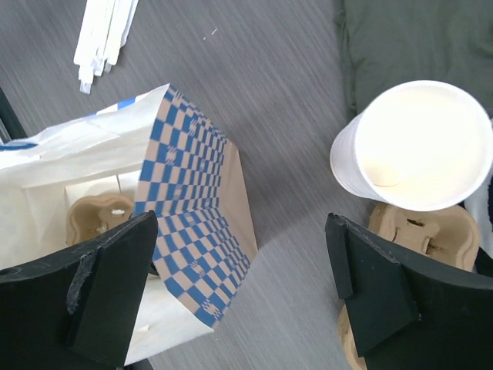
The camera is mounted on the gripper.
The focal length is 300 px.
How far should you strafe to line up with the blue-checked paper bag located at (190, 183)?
42 millimetres to the left
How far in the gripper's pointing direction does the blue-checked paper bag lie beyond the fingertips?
roughly 70 millimetres
